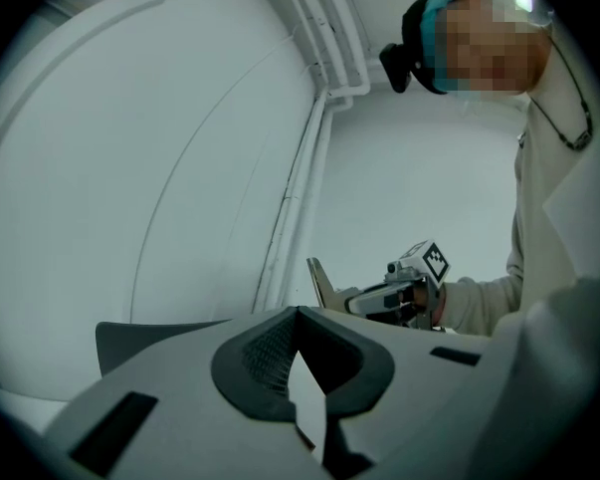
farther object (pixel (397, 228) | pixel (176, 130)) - Pixel (397, 228)
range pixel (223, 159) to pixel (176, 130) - 0.183 m
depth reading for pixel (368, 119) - 1.300 m
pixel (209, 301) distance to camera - 0.468 m
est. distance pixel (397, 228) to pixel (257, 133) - 1.039 m
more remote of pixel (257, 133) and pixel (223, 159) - Pixel (257, 133)
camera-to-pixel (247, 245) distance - 0.612 m
